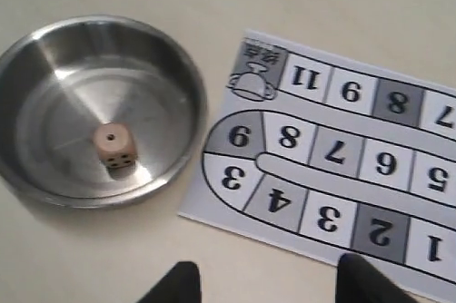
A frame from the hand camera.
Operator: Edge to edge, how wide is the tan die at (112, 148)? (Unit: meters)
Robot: 0.030 meters
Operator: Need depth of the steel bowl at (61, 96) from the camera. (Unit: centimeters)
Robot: 40.7 centimeters
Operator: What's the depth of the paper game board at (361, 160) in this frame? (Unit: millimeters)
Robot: 413 millimeters
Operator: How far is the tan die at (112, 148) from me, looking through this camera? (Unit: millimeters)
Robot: 361 millimeters
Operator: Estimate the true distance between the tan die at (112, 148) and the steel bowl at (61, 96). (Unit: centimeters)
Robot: 9.0 centimeters
